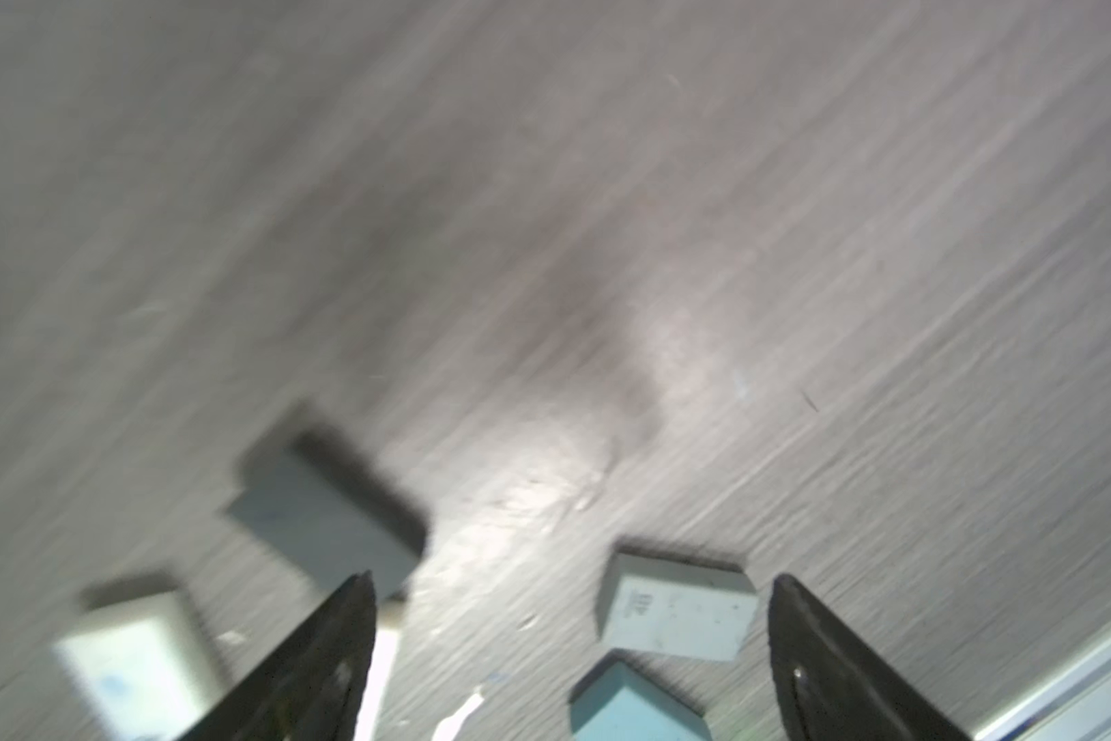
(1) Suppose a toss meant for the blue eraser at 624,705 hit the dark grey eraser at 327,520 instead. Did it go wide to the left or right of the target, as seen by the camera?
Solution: left
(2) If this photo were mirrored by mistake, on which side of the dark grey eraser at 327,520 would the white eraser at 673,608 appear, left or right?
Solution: left
